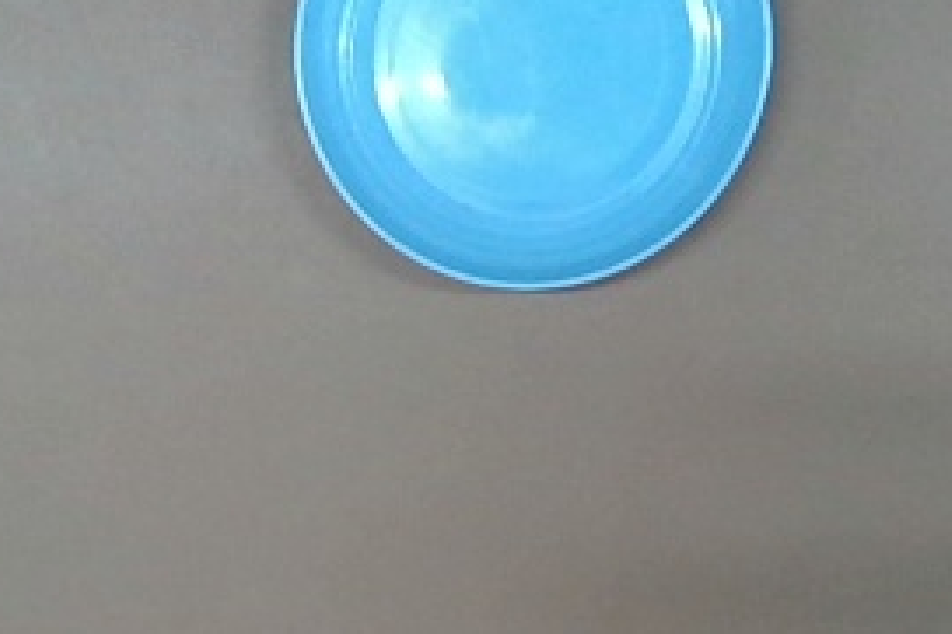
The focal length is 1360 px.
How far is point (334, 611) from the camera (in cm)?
63.7
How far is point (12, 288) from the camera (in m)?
0.621
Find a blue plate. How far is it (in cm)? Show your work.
Location: (537, 43)
Opposite edges: (292, 47), (775, 47)
Size in the image = 775 − 292 = 483 px
Real size ≈ 20.2 cm
Distance = focal length × real size / size in the image = 1360 × 20.2 / 483 = 56.9 cm
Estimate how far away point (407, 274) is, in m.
0.609
